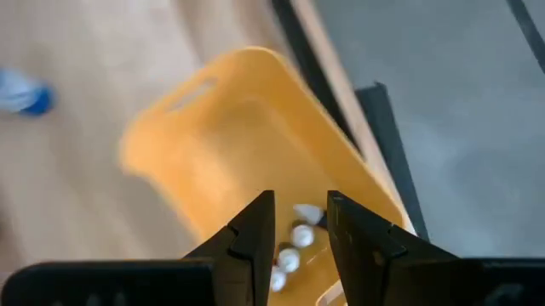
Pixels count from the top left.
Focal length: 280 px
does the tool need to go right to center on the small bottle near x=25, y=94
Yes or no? No.
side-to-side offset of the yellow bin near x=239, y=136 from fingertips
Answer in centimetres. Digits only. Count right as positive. -4.9
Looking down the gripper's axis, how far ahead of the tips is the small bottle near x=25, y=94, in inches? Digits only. 6.1
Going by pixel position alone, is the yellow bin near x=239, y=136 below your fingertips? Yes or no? No.
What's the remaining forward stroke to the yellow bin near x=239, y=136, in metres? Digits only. 0.176
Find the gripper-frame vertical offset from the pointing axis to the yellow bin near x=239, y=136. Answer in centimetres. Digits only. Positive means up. -2.7
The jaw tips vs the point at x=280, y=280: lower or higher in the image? Higher.
